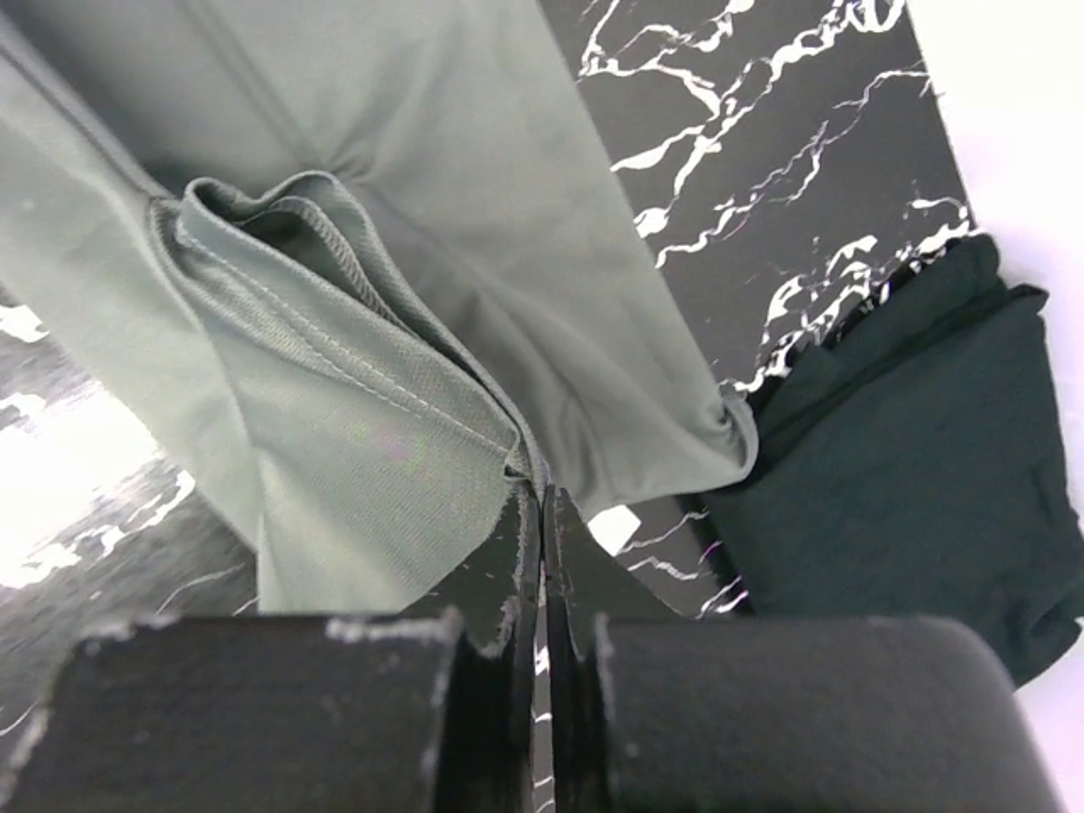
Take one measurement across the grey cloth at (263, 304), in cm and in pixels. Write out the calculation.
Real size ≈ 25.8 cm
Edge pixels: (27, 304), (673, 304)
Size in the image = 673 − 27 = 646 px
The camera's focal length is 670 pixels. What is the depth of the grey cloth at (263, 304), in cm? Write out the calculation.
Depth = focal length × real size / size in the image = 670 × 25.8 / 646 = 26.8 cm
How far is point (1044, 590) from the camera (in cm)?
41.4
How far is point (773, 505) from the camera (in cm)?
31.4
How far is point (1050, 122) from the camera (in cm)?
31.6
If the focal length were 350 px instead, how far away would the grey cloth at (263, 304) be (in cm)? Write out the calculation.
Depth = focal length × real size / size in the image = 350 × 25.8 / 646 = 14.0 cm
